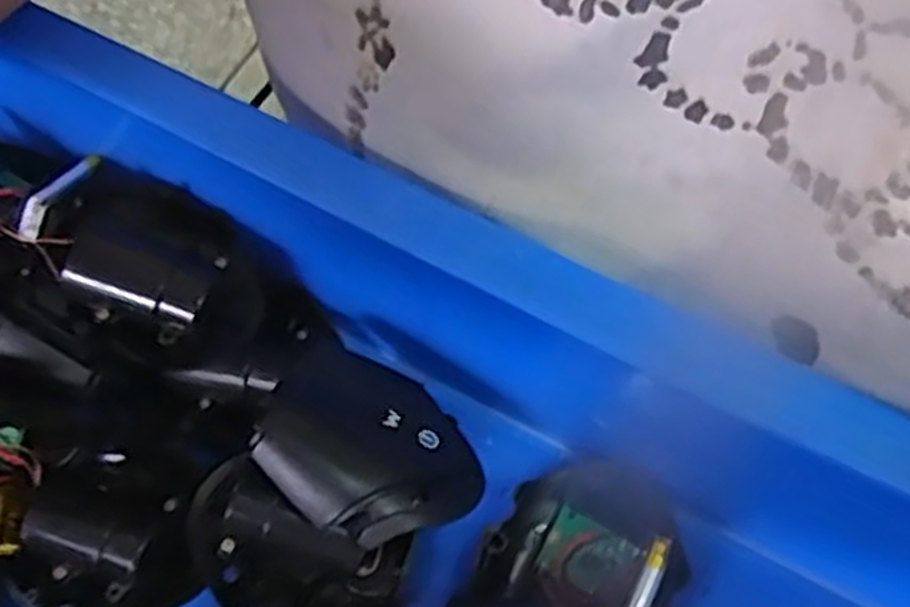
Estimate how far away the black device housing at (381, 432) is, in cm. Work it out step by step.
Edge pixels: (300, 358), (460, 518)
Real size ≈ 6.0 cm
Size in the image = √((460 − 300)² + (518 − 358)²) = 226 px
Focal length ≈ 950 px
Depth = focal length × real size ÷ size in the image = 950 × 6.0 ÷ 226 = 25.2 cm
